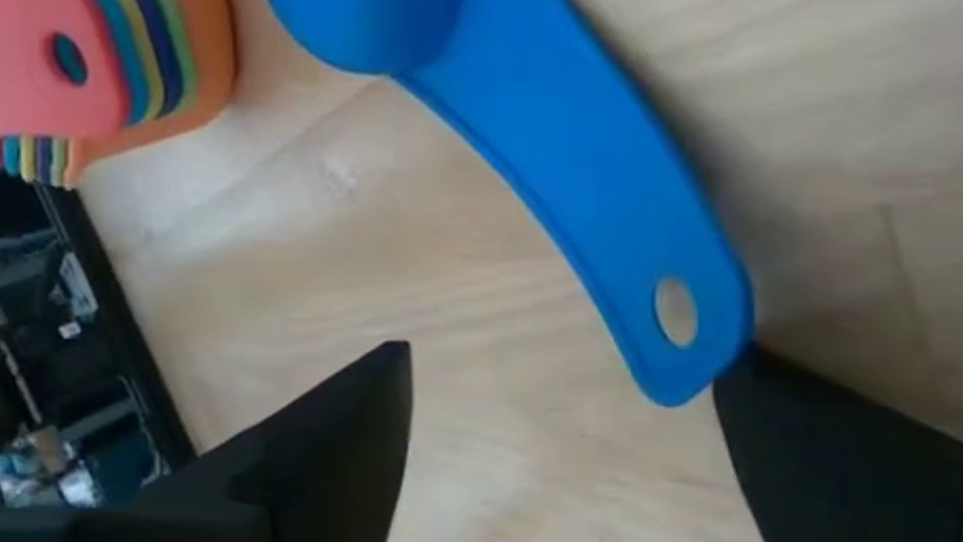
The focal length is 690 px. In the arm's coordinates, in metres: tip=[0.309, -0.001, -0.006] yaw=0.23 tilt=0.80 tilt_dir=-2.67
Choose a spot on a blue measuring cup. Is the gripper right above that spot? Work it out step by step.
Blue measuring cup: pixel (517, 98)
Going straight down, the gripper lands at: (590, 348)
Gap right in the picture ≈ -0.017 m
Gap up in the picture ≈ 0.039 m
Picture right, in the arm's axes = (cos(yaw), sin(yaw)) = (cos(0.23), sin(0.23)) = (0.974, 0.228)
Picture up, in the arm's axes = (-sin(yaw), cos(yaw)) = (-0.228, 0.974)
Move = gap right × picture right + gap up × picture up = -0.017 × (0.974, 0.228) + 0.039 × (-0.228, 0.974) = (-0.025, 0.034) m
Target = tip + move = (0.309, -0.001) + (-0.025, 0.034) = (0.284, 0.033) m
Length of the move = √((-0.025)² + 0.034²) = 0.042 m
Lined up (within 0.02 m)? 0.042 ≥ 0.02, so no
